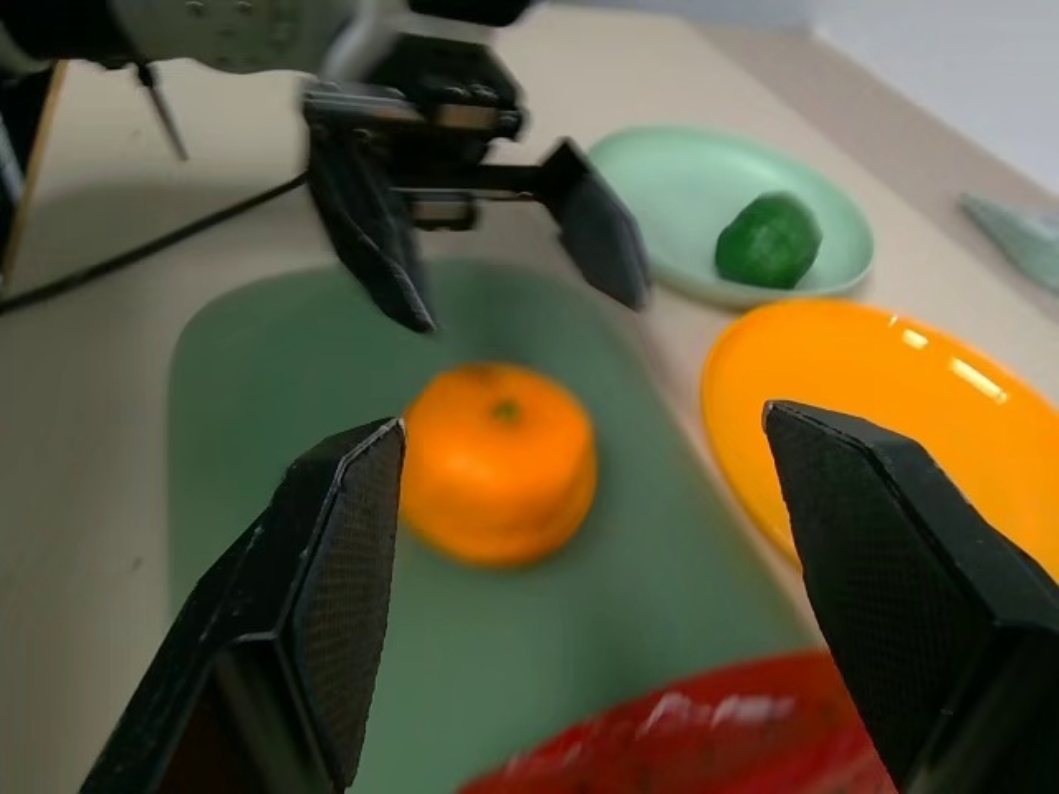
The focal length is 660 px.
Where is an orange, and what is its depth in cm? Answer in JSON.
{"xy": [498, 488], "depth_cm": 20.0}
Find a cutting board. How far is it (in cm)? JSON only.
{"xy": [589, 654], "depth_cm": 22.1}
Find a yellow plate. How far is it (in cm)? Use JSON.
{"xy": [884, 368], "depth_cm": 35.0}
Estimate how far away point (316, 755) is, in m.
0.063
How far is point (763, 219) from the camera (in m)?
0.364
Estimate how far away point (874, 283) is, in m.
0.416
